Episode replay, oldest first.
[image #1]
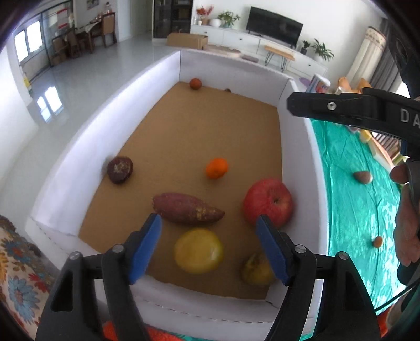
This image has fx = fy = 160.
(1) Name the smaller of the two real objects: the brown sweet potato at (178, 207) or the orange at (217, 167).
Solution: orange
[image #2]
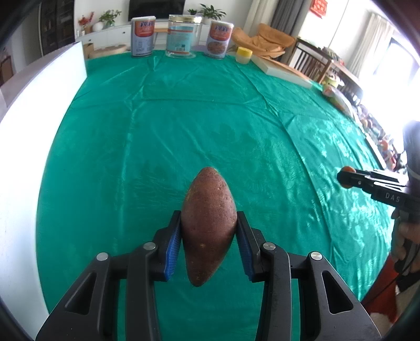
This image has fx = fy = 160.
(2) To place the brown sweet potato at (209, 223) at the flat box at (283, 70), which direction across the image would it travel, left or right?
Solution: right
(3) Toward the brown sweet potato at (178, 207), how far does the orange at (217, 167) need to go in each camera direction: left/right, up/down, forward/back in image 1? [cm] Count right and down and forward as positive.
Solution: [-5.1, 5.1, -4.2]
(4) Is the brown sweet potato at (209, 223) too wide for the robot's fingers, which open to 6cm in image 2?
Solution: No.
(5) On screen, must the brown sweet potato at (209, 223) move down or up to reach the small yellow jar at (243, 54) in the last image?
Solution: up
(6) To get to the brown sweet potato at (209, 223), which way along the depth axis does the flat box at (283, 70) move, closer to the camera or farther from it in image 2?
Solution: closer
